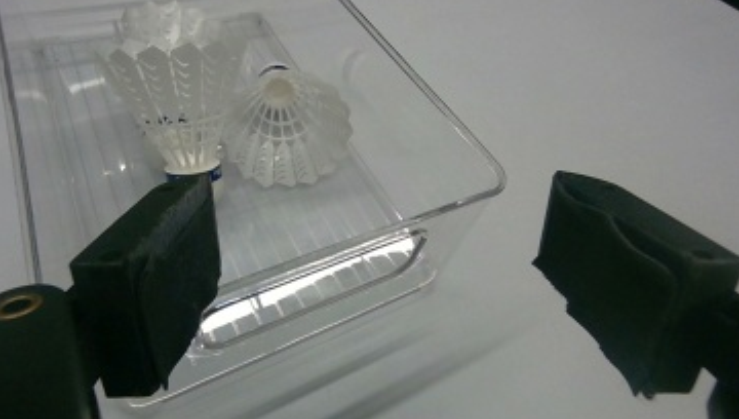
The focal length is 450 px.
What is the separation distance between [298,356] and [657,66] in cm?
41.6

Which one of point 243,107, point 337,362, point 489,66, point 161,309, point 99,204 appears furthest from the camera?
point 489,66

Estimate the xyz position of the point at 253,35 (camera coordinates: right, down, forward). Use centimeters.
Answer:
(-8.6, -12.8, 32.6)

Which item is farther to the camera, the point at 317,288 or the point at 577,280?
the point at 317,288

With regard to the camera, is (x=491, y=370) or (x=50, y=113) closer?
(x=491, y=370)

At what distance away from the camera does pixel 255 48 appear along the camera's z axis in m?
0.317

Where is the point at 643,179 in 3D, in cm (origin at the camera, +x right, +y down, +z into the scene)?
(18.6, -2.0, 31.0)

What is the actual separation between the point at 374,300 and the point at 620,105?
278mm

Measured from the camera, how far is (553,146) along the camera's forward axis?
31.3 cm

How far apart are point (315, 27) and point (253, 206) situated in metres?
0.183

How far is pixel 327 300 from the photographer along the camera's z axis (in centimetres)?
20.8

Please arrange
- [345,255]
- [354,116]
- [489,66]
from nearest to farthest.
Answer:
[345,255] → [354,116] → [489,66]

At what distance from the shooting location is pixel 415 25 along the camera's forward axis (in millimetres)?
378

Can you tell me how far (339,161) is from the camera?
241 mm

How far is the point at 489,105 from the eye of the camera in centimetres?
32.9

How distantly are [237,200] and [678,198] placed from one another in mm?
285

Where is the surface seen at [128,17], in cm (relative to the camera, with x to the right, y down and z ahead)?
(-11.9, -9.5, 21.5)

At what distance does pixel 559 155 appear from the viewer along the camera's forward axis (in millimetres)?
309

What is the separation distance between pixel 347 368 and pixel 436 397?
40mm

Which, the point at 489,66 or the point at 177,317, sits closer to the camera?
the point at 177,317

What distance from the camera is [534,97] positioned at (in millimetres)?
346

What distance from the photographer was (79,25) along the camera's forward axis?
29.7 centimetres

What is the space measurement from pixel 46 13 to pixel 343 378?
318mm
